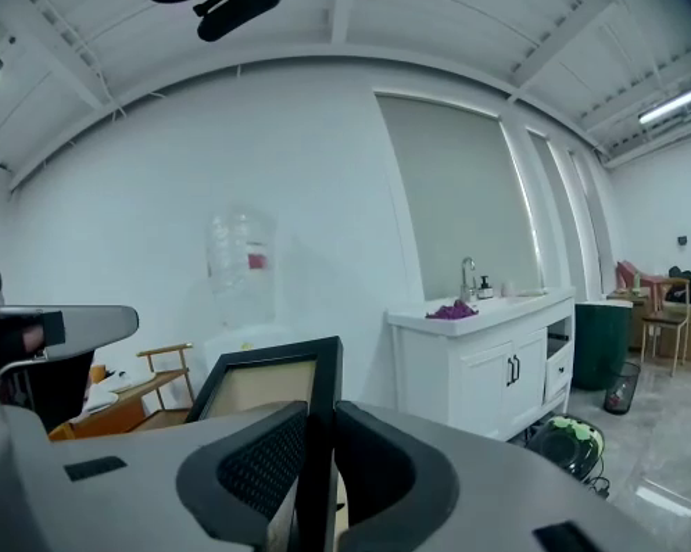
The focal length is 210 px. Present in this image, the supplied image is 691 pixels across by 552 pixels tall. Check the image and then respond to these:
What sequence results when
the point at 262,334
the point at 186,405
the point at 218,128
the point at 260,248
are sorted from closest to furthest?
1. the point at 262,334
2. the point at 260,248
3. the point at 186,405
4. the point at 218,128

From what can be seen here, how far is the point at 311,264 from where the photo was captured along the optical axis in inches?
42.41

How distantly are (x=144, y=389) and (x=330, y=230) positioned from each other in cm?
112.2

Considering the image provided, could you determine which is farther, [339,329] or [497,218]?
[497,218]

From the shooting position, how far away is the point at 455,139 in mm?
1515

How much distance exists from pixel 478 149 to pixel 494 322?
1.659m

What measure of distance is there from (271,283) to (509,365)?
3.312 feet

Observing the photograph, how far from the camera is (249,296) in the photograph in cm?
68.8

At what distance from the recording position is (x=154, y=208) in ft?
3.188

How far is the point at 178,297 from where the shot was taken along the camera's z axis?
940 mm

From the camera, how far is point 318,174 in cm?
115.3

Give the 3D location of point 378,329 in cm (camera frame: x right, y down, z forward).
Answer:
(17.6, 28.1, 108.8)

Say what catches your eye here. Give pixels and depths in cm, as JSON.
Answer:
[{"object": "white cabinet", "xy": [486, 361], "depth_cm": 67.8}]

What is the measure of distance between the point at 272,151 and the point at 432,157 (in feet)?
3.615

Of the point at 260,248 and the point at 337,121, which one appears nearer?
the point at 260,248

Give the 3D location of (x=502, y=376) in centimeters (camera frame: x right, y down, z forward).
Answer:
(64.4, 38.2, 69.1)

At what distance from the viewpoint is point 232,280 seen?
664 mm

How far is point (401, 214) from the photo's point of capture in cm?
120.3
